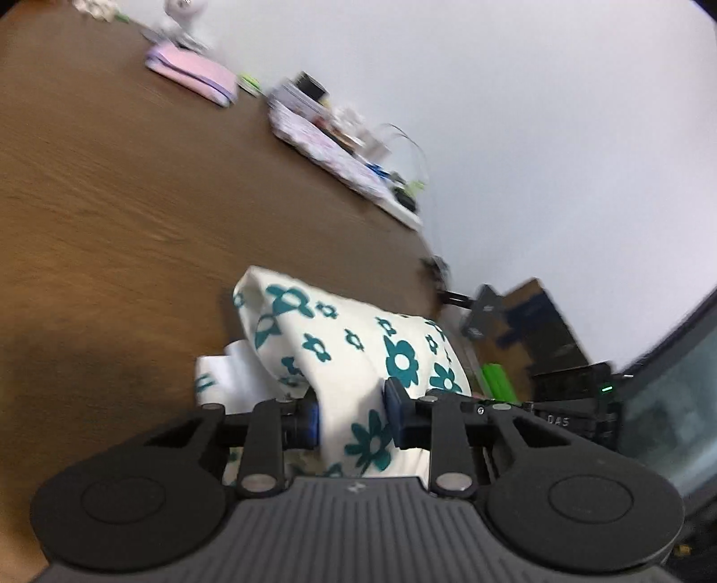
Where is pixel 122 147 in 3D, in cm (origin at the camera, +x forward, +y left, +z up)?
(19.2, 18.3, 12.4)

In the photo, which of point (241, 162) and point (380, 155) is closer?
point (241, 162)

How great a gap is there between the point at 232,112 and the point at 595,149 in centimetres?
105.6

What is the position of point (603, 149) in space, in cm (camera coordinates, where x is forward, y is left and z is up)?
(79.3, -82.1, 51.9)

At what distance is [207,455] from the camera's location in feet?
0.233

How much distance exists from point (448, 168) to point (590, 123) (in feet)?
1.710

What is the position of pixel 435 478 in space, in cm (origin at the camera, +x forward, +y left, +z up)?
(6.3, -1.7, -3.7)

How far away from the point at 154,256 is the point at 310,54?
593 mm

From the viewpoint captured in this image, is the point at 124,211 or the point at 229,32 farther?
the point at 229,32

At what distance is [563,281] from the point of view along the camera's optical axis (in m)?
1.036

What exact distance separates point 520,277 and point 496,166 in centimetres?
45.8

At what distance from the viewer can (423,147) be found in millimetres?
735

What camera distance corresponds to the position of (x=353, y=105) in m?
0.632

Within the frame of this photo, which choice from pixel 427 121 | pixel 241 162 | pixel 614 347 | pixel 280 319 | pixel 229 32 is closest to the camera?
pixel 280 319

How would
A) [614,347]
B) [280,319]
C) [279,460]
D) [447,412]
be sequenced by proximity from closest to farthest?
[279,460] → [447,412] → [280,319] → [614,347]

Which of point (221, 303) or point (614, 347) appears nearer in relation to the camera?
point (221, 303)

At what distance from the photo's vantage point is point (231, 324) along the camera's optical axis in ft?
0.630

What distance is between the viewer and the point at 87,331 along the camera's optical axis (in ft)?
0.380

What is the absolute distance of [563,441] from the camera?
2.73 inches

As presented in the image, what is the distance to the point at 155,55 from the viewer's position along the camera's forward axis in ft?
0.959

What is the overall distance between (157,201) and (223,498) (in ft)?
0.700

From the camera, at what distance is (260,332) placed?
0.495ft
